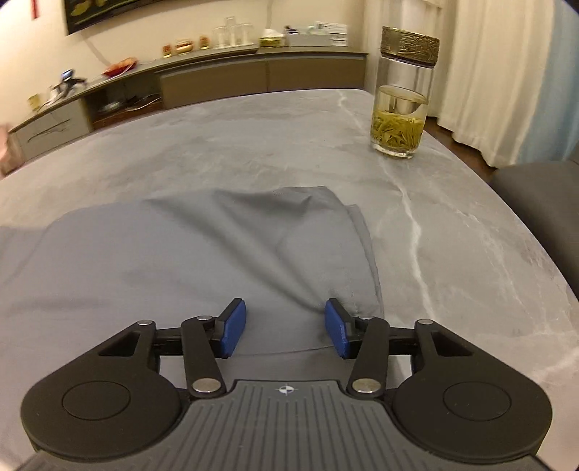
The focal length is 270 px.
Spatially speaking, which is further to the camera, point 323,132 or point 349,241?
point 323,132

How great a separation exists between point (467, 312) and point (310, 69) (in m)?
1.527

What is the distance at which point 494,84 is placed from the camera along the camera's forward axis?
938mm

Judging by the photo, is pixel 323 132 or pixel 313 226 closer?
pixel 313 226

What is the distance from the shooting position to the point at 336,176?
0.274 metres

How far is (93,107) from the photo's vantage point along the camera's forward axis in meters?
1.146

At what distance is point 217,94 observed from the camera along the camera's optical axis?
4.202 feet

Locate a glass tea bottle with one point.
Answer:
(402,98)

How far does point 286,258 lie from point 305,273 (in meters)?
0.016

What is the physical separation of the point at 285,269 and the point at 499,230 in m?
0.235

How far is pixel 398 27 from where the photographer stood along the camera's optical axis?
108.9 cm

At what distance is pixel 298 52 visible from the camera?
1.216m

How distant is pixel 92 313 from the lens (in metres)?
0.135

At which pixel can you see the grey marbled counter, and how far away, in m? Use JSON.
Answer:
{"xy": [452, 225], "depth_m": 0.226}

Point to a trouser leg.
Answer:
(253, 254)

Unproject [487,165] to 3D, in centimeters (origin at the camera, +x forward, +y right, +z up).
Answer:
(125.3, 119.4, 47.9)

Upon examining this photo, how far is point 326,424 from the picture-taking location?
0.047 m

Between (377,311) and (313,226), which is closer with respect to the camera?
(377,311)

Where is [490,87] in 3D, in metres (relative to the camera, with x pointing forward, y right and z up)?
(0.974, 1.101, 0.857)

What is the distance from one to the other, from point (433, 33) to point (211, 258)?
185.2 cm
